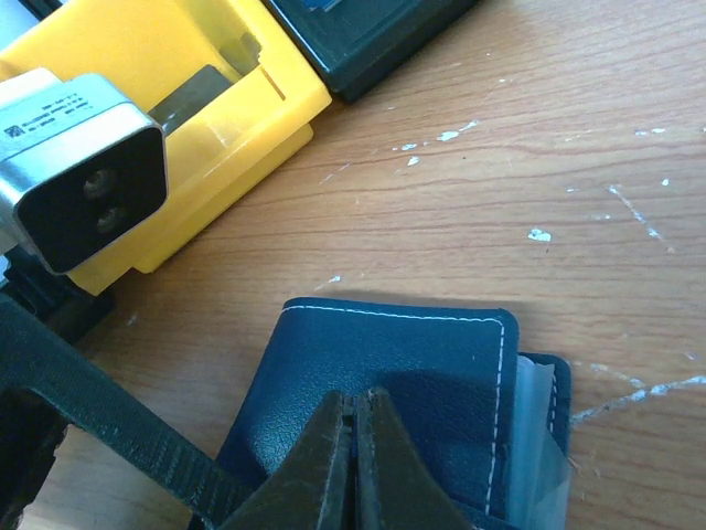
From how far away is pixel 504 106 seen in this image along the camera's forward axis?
0.532 ft

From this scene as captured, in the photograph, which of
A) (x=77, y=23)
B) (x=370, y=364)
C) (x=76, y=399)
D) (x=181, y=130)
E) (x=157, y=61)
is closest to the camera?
(x=76, y=399)

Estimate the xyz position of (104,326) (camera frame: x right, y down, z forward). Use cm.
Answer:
(-11.3, 2.9, 19.5)

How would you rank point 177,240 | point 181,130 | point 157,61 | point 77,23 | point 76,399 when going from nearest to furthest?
point 76,399 < point 181,130 < point 177,240 < point 77,23 < point 157,61

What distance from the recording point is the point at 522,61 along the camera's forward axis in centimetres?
17.1

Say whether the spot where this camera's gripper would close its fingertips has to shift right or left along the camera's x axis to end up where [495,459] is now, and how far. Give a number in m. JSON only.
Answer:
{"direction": "right", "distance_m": 0.028}

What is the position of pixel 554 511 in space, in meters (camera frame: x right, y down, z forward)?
(0.041, 0.051, 0.087)

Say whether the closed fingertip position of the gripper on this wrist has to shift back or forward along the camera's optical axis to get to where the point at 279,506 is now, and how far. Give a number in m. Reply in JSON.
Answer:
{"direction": "back", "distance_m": 0.041}

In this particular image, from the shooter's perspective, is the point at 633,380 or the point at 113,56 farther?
the point at 113,56

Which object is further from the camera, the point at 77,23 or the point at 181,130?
the point at 77,23

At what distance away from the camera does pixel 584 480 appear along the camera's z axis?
0.300 feet

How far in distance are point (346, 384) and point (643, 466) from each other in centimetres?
6.6

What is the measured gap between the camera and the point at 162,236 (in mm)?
169

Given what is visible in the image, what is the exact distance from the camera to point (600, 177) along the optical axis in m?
0.13

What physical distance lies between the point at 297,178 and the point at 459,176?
75 mm

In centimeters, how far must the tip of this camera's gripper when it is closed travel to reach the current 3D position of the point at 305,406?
2.0

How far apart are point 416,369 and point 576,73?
0.13 m

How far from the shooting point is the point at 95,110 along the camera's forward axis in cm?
10.8

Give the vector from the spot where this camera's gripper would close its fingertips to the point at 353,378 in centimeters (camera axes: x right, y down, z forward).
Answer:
(-0.1, -0.3, 1.5)

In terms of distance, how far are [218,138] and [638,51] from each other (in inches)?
6.02

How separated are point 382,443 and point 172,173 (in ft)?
0.43

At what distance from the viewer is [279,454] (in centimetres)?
10.5

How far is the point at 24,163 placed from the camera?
0.10m

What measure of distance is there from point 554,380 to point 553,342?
0.01 m

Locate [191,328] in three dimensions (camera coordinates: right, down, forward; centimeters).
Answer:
(-6.3, 2.6, 16.9)

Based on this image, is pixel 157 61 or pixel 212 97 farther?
pixel 157 61

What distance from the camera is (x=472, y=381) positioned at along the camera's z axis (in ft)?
0.32
